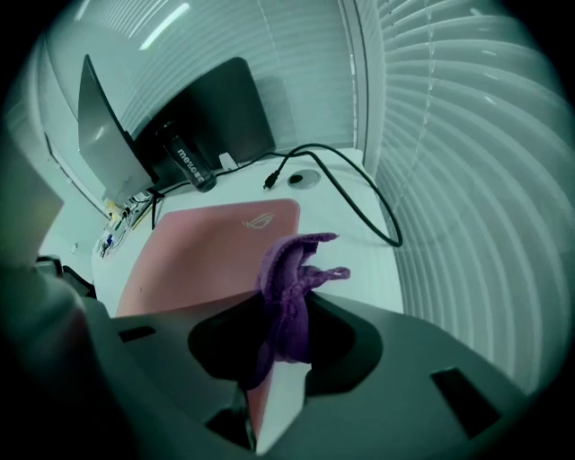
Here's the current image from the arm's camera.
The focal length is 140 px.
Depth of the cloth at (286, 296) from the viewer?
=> 80 millimetres
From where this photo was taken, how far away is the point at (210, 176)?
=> 328 millimetres
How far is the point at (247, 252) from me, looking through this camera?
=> 187 millimetres
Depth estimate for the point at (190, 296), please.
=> 164 millimetres
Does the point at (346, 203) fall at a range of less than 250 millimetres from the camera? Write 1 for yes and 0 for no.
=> 1
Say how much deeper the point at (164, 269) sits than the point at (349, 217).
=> 27 millimetres
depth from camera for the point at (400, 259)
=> 212 millimetres
